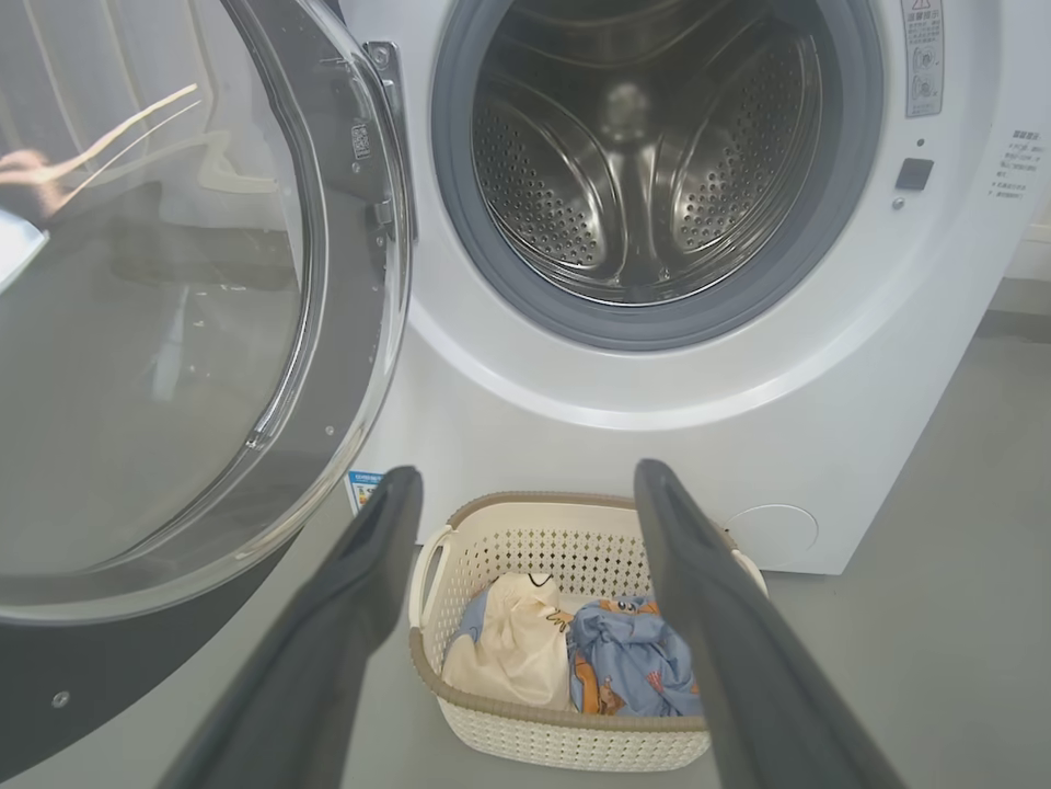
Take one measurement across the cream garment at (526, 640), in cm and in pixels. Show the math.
Physical span ≈ 10.0 cm
Endpoints: (456, 638), (565, 642)
Apparent span = √((565 − 456)² + (642 − 638)²) = 109 px
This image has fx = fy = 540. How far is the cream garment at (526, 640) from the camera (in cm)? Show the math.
Depth = focal length × physical span / apparent span = 540 × 10.0 / 109 = 49.5 cm
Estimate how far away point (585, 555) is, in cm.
60.1
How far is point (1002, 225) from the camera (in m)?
0.403
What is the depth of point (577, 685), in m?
0.477
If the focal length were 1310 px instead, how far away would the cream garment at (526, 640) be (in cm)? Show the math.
Depth = focal length × physical span / apparent span = 1310 × 10.0 / 109 = 120.2 cm
